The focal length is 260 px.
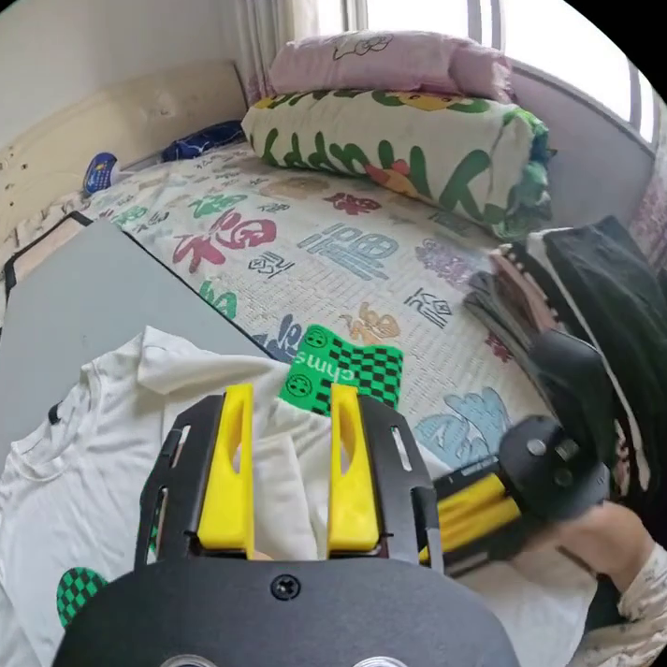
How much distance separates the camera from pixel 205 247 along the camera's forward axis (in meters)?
0.56

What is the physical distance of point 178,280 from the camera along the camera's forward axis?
0.48 metres

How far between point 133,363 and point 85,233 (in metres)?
0.95

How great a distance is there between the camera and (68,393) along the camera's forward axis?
0.29 meters

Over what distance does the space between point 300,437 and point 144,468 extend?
20.2 cm

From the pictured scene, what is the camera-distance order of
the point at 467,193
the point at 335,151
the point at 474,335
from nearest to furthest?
the point at 474,335
the point at 467,193
the point at 335,151

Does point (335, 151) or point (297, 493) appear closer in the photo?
point (297, 493)

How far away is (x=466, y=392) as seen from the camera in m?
0.36

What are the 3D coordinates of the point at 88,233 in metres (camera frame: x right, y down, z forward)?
(-0.950, -0.465, 0.732)

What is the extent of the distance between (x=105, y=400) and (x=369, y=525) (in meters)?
0.42

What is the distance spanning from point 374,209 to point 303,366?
23.35 inches

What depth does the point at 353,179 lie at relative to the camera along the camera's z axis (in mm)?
889

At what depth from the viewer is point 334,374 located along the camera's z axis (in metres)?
0.30

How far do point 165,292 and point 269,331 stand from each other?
25.3cm

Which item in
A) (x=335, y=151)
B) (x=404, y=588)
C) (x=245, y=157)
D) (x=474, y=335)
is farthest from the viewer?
(x=245, y=157)

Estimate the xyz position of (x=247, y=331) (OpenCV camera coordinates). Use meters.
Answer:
(-0.134, -0.005, 0.397)

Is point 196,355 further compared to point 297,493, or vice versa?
point 196,355

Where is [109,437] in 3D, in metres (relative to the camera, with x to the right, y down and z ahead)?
(-0.304, 0.131, 0.253)

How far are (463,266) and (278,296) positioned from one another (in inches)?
16.31

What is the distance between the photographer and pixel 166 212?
747 millimetres

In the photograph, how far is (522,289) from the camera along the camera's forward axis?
1.273 ft

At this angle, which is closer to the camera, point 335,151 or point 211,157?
point 335,151

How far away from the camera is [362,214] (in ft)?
2.25
